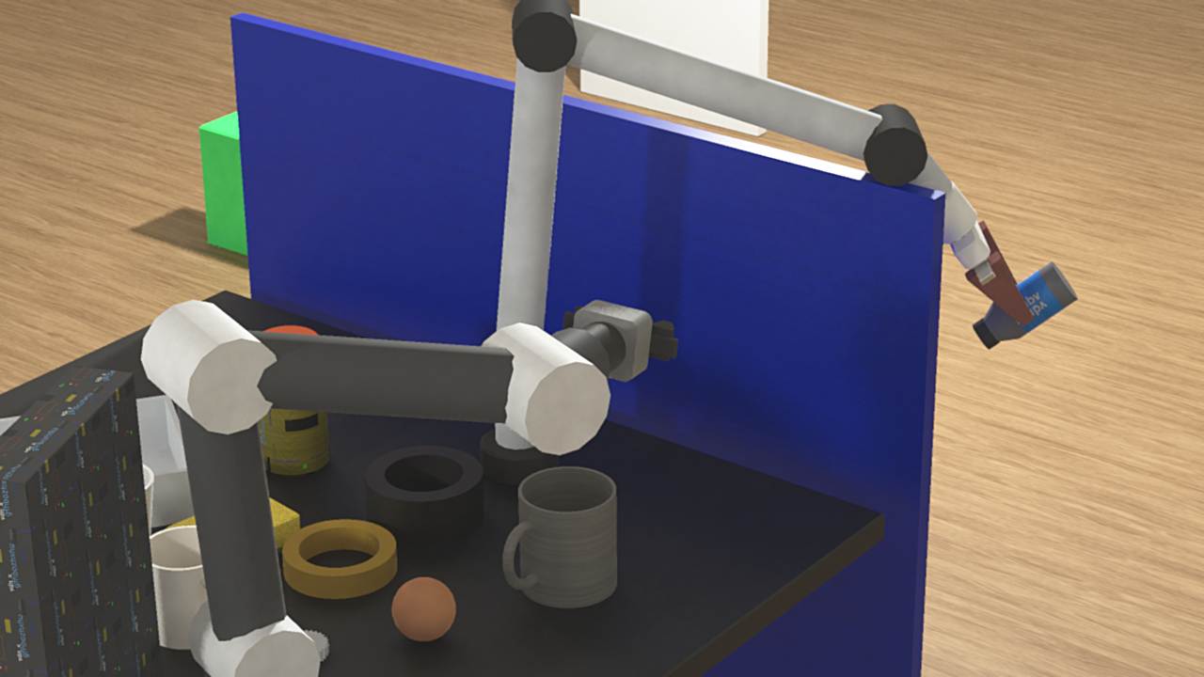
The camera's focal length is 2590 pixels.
From where this photo was taken, how far away is the point at 168,460? Answer in feet. Number only.
8.6
Please report the distance between the lens and the bottle at 1038,300. Answer in feet. Number only.
8.3
In terms of depth, which comes first from the camera: the ball at 423,609 or the point at 812,53?
ball at 423,609
camera to the mug at 564,538 distance pls
Answer in feet. Number only.
7.6
Compute the norm of the vector from the mug at 564,538 to the bottle at 1038,300. Answer in feet. Number only.
1.8
Of the point at 339,340 and the point at 587,209, is the latter farther from the camera? Answer yes or no.
Yes.
What's the depth to the point at 166,644? Answer in feet. Number only.
7.6
